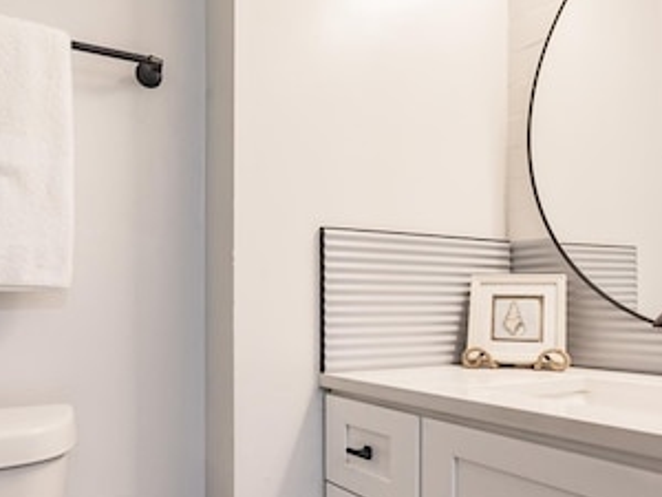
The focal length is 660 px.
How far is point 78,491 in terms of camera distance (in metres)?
1.20

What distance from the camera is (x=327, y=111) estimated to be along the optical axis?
4.47ft

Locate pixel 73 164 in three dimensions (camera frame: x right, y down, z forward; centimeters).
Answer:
(-46, -15, 119)

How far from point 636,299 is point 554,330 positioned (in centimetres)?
17

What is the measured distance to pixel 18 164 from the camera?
1075 millimetres

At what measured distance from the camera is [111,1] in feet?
4.35

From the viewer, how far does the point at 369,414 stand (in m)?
1.18

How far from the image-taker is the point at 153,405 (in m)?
1.28

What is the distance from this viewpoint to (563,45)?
1.56 metres

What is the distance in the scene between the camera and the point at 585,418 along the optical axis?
82 cm

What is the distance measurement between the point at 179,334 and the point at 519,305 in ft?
2.44

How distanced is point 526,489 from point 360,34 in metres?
0.96

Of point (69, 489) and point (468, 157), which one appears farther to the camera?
point (468, 157)

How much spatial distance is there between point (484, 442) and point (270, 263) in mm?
531

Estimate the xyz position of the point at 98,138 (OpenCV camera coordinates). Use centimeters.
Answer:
(-45, -21, 128)

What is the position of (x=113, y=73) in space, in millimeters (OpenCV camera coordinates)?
(-423, -333, 1309)

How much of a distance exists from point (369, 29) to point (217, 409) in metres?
0.85

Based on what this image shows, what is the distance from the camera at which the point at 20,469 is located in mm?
950

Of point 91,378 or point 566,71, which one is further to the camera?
point 566,71

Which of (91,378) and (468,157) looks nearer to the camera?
(91,378)

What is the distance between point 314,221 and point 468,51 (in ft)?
1.99
